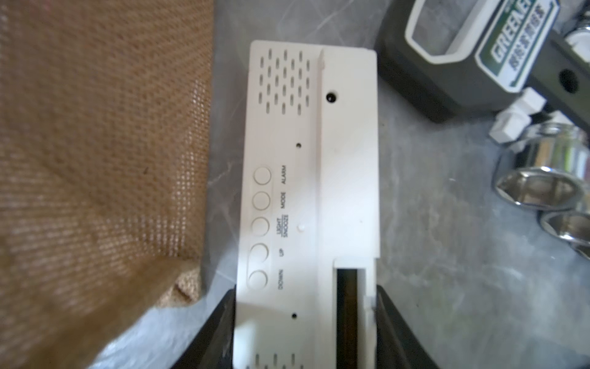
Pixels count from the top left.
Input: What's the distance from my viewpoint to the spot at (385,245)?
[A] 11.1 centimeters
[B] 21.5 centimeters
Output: [A]
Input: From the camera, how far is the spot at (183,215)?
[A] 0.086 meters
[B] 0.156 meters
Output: [A]
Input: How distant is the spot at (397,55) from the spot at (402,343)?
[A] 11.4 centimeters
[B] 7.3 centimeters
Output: [A]
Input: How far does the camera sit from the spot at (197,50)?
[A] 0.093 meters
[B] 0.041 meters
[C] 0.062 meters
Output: [A]
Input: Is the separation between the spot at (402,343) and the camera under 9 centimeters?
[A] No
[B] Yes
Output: [B]
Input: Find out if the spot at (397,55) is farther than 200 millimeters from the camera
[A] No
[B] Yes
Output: [A]
